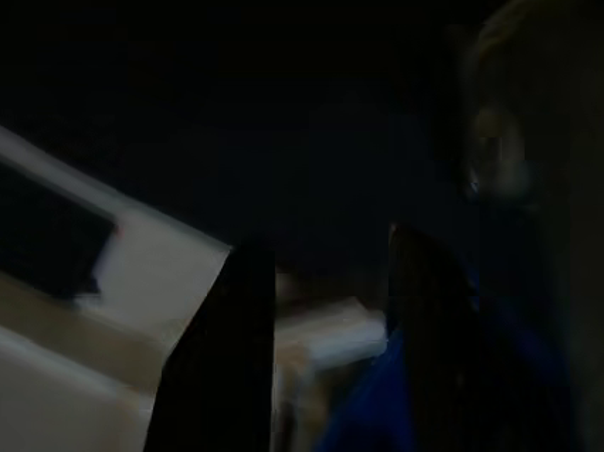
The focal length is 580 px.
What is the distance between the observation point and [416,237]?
93 mm

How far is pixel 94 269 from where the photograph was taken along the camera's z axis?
59.3cm

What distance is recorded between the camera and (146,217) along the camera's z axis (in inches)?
21.79

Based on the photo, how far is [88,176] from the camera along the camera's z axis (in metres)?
0.537

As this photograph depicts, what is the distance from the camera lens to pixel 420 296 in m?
0.083

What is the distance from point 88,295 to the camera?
60.7cm

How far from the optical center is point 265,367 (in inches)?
2.88
